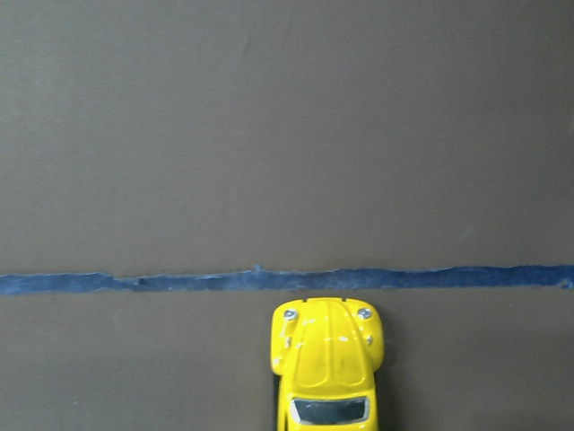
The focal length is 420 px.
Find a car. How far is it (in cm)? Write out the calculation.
Position in the image: (327, 345)
Endpoints: (271, 364), (380, 364)
Apparent span = 380 - 271 = 109 px
Real span ~ 4.6 cm
Distance = focal length * real span / apparent span = 420 * 4.6 / 109 = 17.7 cm
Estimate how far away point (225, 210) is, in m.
0.194
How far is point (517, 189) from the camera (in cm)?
19.4
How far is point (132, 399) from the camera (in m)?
0.195
